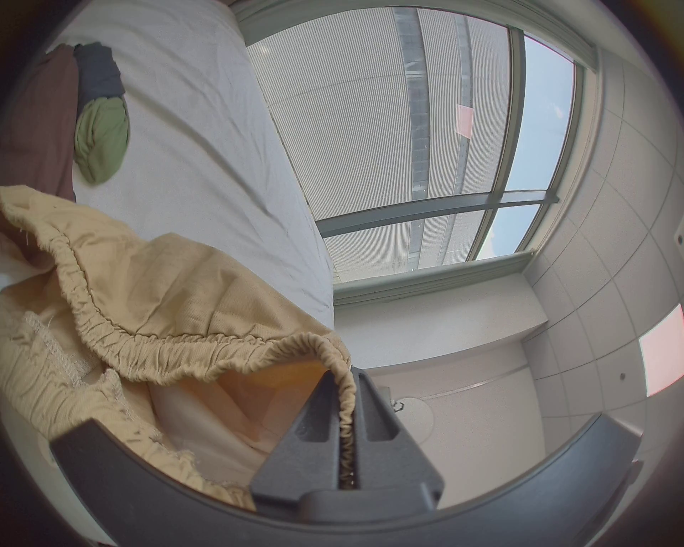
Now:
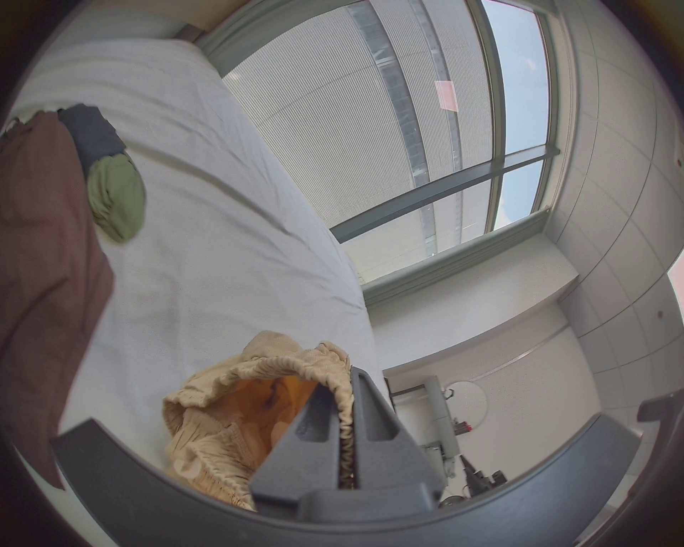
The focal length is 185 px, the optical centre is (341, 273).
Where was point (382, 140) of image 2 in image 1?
[389, 146]
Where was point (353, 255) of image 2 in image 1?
[333, 252]
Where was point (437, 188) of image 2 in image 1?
[431, 207]
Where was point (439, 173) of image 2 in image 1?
[438, 193]
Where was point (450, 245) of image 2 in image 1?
[431, 265]
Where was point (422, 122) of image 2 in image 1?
[433, 140]
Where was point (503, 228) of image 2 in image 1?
[485, 260]
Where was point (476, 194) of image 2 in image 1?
[468, 221]
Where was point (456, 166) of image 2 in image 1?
[455, 191]
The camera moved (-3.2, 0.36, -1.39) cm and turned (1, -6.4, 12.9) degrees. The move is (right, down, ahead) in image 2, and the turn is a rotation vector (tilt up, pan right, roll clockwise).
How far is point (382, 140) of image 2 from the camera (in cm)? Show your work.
Match in image 1: (389, 146)
Lens distortion: too large to triangulate
Depth by eye ≈ 105.3 cm
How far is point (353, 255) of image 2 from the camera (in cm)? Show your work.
Match in image 1: (333, 252)
Lens distortion: small
With the camera's turn undone = (333, 252) rotated by (-1, 6.4, -12.9) degrees = (349, 255)
Disparity in x = 349 − 353 = -4 px, too small to triangulate
Depth by eye ≈ 169.2 cm
